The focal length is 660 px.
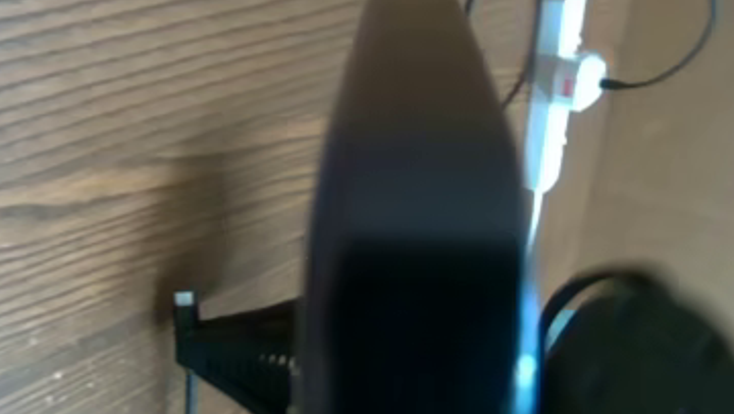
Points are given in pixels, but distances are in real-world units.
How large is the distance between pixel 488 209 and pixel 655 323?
182 millimetres

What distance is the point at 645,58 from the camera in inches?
37.64

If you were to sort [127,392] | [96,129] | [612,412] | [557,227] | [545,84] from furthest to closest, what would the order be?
1. [557,227]
2. [545,84]
3. [127,392]
4. [96,129]
5. [612,412]

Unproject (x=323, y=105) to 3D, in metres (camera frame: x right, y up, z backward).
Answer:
(-0.025, 0.058, -0.380)

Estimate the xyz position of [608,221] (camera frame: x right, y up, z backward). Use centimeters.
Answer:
(37.6, -2.3, -103.8)

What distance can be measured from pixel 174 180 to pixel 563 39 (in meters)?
0.467

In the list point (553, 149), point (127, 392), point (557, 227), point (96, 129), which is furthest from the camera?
point (557, 227)

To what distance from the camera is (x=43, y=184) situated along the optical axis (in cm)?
24.3

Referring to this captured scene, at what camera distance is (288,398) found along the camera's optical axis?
300mm

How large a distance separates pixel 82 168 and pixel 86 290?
0.173 ft

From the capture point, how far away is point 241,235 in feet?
1.141

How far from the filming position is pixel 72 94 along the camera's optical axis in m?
0.244

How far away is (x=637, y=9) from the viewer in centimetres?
94.6

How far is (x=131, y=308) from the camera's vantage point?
11.60 inches

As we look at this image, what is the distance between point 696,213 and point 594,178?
0.497 ft

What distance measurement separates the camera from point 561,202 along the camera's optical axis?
2.945 ft

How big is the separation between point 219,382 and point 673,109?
0.852 m

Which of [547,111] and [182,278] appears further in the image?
[547,111]

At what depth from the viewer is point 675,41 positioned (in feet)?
3.054

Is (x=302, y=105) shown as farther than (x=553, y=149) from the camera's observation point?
No

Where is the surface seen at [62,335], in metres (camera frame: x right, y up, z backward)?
(-0.124, -0.052, -0.266)

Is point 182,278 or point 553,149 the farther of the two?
point 553,149

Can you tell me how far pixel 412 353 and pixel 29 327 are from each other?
0.246 m
